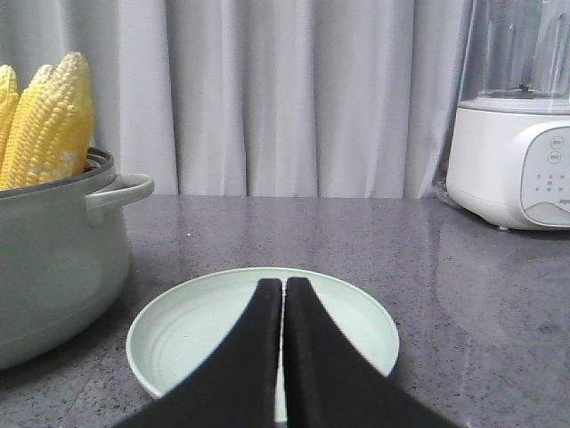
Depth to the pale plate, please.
358 mm.

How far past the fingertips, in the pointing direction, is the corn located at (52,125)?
213 mm or so.

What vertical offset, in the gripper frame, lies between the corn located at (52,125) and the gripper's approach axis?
8 mm up.

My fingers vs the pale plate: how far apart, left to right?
Maybe 86 mm left.

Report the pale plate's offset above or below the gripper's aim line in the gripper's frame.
I'd say 155 mm down.

